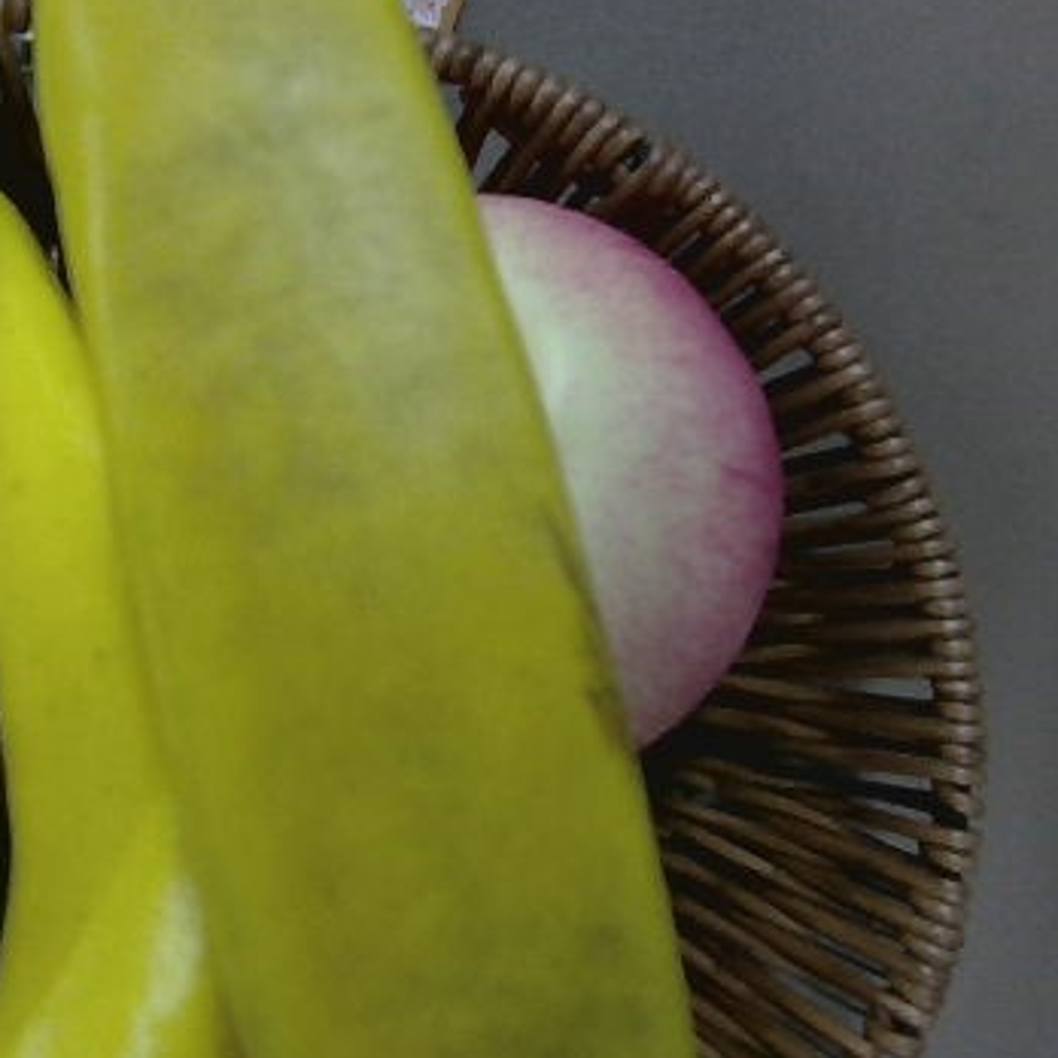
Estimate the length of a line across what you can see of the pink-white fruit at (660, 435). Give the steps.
Physical size ≈ 6.2 cm
Opposite edges: (598, 220), (728, 666)
Size in the image = √((728 - 598)² + (666 - 220)²) = 465 px
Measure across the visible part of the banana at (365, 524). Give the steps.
Physical size ≈ 4.3 cm
Opposite edges: (131, 583), (559, 476)
Size in the image = √((559 - 131)² + (583 - 476)²) = 441 px
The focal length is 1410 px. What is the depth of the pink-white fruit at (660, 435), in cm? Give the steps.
Depth = focal length · physical size / size in the image = 1410 · 6.2 / 465 = 18.8 cm
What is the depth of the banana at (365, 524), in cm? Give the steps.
Depth = focal length · physical size / size in the image = 1410 · 4.3 / 441 = 13.7 cm
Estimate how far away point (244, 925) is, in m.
0.132
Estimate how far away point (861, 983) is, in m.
0.218
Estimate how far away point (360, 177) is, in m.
0.132
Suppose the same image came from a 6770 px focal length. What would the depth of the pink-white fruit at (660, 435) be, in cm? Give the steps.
Depth = focal length · physical size / size in the image = 6770 · 6.2 / 465 = 90.3 cm
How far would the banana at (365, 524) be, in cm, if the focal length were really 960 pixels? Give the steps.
Depth = focal length · physical size / size in the image = 960 · 4.3 / 441 = 9.4 cm
